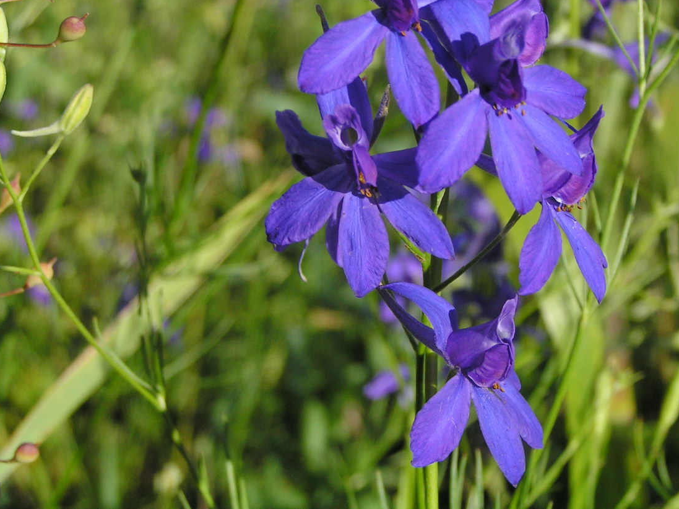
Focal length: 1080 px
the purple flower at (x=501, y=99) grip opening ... 2 cm
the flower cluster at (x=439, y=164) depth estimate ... 13 cm
